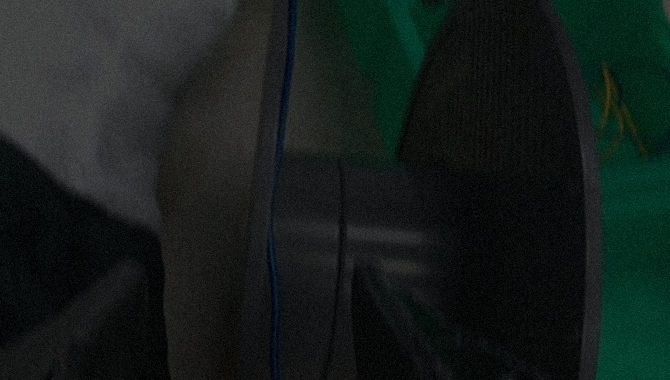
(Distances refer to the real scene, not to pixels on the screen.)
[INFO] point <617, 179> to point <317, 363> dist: 16.7 centimeters
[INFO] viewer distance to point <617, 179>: 29.0 centimeters
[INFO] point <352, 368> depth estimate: 18.7 centimeters
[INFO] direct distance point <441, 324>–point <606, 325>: 26.0 centimeters
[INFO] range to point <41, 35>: 21.2 centimeters
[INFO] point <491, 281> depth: 18.1 centimeters
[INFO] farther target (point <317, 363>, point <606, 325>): point <606, 325>
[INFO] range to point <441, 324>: 11.2 centimeters
